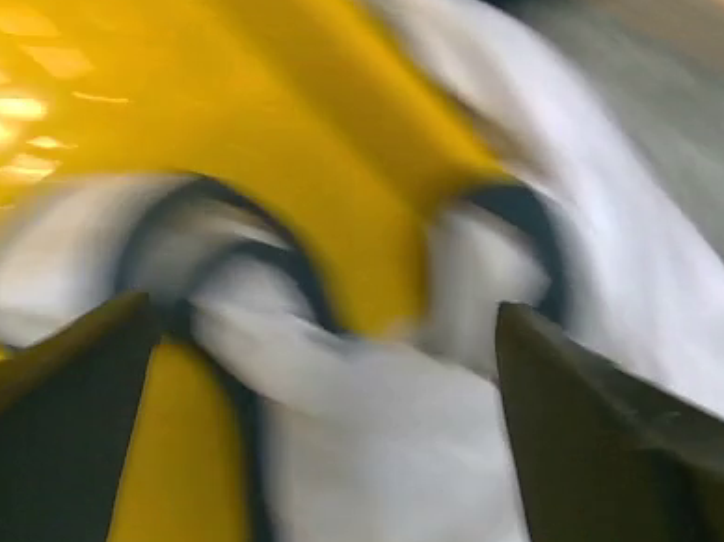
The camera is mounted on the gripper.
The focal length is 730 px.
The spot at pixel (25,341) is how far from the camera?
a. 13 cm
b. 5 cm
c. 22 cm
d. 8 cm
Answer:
c.
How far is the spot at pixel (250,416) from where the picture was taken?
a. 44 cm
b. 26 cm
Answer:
b.
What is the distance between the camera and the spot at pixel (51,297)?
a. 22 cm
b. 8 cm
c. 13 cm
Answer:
a.
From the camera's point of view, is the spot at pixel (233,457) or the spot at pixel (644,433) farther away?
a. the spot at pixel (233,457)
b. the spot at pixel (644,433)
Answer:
a.
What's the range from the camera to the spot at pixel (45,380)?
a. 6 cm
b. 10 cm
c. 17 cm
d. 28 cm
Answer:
b.
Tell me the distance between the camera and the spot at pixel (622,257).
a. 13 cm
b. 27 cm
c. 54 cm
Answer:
b.
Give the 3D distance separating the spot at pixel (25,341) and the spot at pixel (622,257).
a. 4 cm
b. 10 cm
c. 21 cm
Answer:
c.
